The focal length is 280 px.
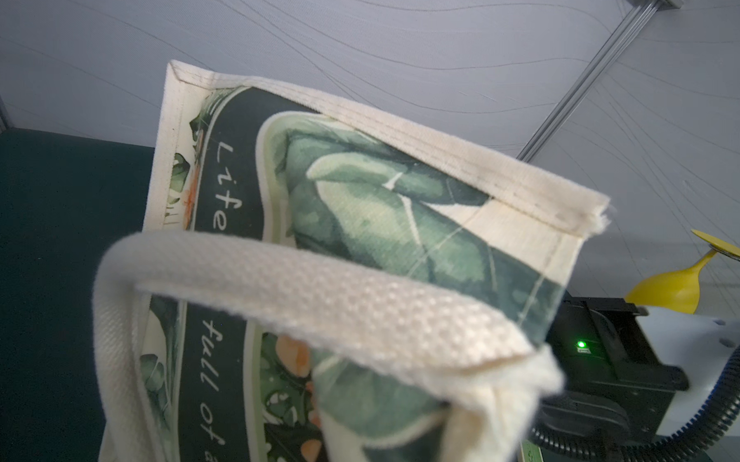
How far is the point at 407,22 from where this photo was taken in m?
0.518

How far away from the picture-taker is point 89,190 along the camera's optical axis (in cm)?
41.0

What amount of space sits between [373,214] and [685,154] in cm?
87.0

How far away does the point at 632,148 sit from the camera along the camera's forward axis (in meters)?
0.684

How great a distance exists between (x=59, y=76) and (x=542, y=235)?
0.687m

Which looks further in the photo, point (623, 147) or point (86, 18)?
point (623, 147)

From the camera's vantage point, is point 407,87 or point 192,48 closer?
point 192,48

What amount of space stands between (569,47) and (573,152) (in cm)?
25.5

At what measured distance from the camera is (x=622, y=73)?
711mm

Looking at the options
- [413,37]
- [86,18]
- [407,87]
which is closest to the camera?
[86,18]

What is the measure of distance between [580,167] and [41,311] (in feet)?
3.556

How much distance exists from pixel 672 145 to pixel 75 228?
1113 mm

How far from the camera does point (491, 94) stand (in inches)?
27.07

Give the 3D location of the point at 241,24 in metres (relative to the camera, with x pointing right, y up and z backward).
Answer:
(-0.213, 0.319, -0.444)

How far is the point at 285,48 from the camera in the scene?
487mm

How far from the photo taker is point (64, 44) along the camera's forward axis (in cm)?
39.7

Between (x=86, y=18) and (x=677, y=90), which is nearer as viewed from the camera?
(x=86, y=18)

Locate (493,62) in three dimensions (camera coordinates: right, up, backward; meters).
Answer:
(0.278, 0.356, -0.629)

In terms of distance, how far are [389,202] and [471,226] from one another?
0.021 metres

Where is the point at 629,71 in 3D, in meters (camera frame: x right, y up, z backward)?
(0.638, 0.369, -0.700)

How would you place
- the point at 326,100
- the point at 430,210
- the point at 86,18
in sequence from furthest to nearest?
1. the point at 86,18
2. the point at 326,100
3. the point at 430,210

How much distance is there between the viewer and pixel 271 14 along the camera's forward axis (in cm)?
44.7

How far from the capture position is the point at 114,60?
0.427 meters
